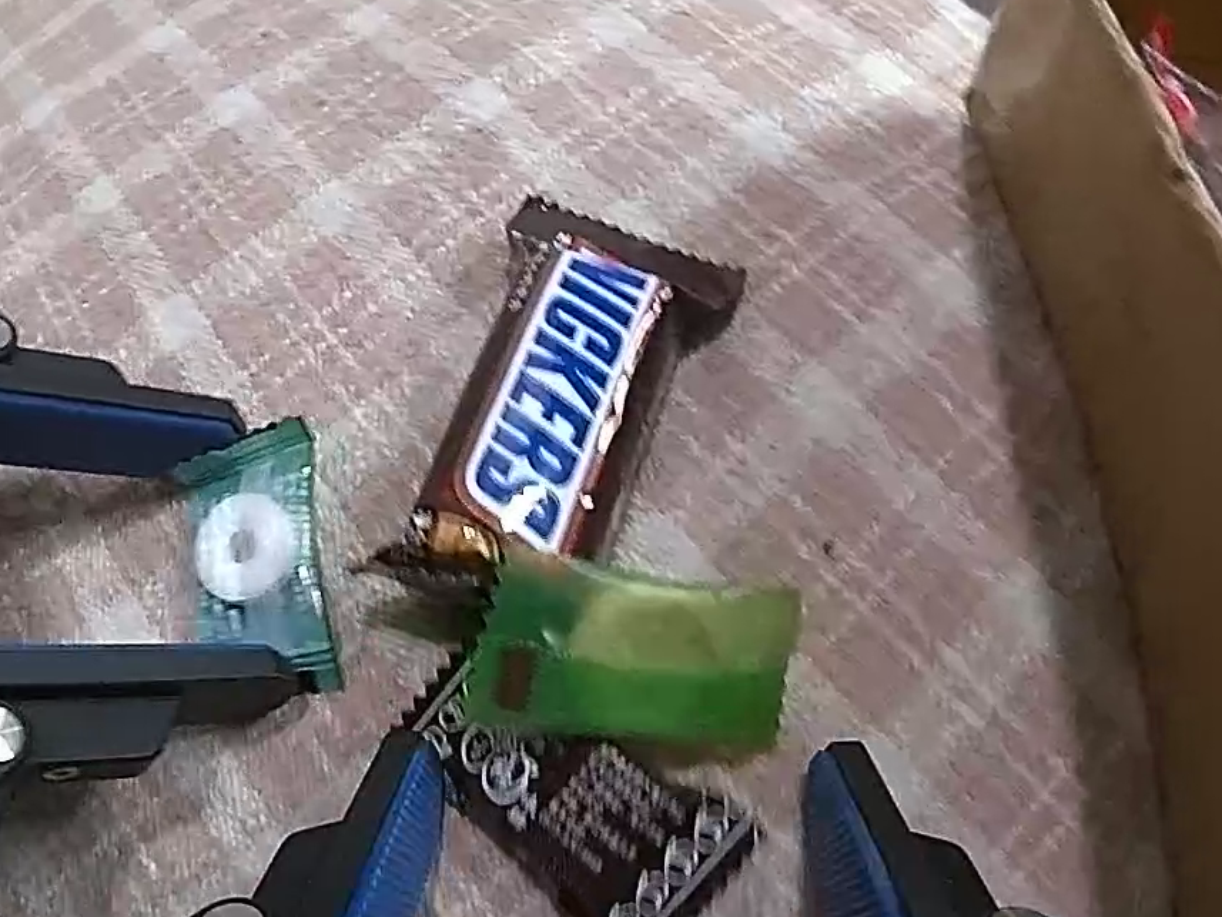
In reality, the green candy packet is 2 cm wide.
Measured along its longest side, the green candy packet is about 4 cm.
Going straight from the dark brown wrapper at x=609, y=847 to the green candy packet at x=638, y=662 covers 3 cm.
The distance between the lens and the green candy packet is 11 cm.
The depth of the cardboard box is 12 cm.
